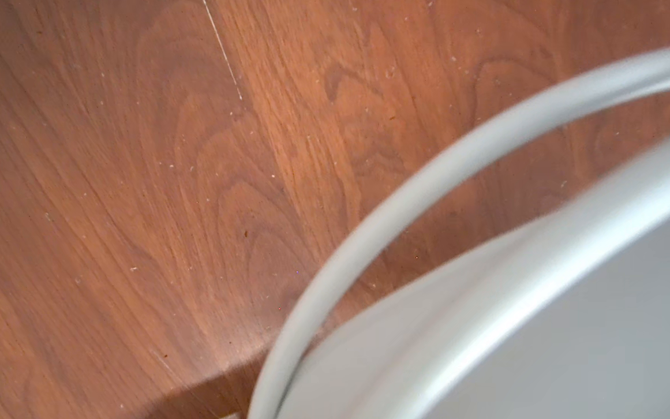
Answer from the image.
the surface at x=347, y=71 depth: 19.2 centimetres
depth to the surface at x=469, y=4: 20.7 centimetres
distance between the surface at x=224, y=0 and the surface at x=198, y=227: 9.2 centimetres
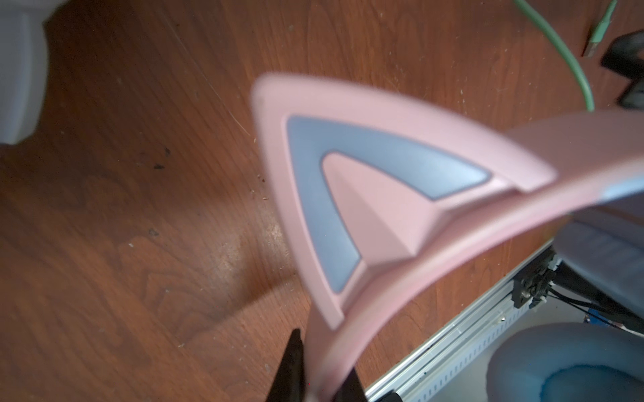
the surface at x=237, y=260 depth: 14.9 centimetres
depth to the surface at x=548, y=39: 21.3 centimetres
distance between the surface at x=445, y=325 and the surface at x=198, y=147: 35.0 centimetres
